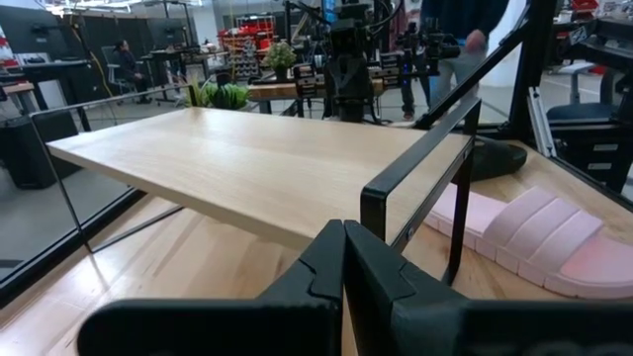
left/right distance from the fingertips to the pink slide
Use centimetres.
=> Estimate: 20.6 cm to the right.
How far is the pink slide from me, looking through this camera? Use centimetres.
=> The pink slide sits about 31.8 cm away.
